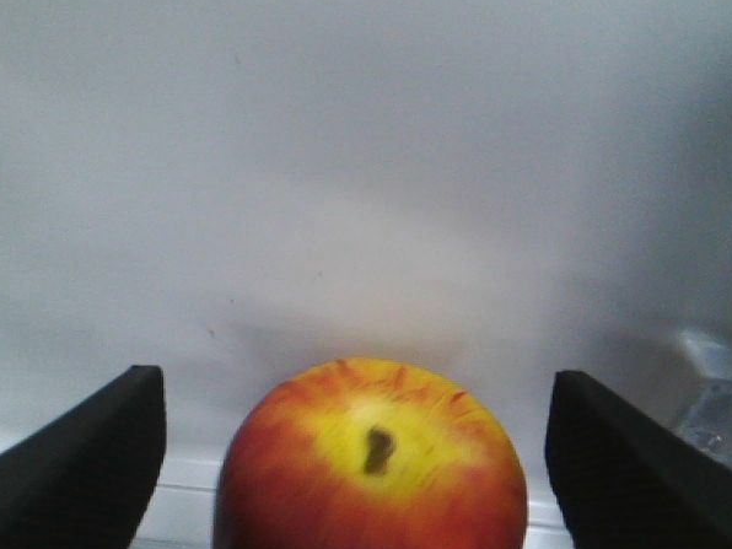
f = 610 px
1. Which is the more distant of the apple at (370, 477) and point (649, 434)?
the apple at (370, 477)
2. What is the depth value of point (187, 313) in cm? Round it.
18 centimetres
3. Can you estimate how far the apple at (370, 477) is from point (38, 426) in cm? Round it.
13 centimetres
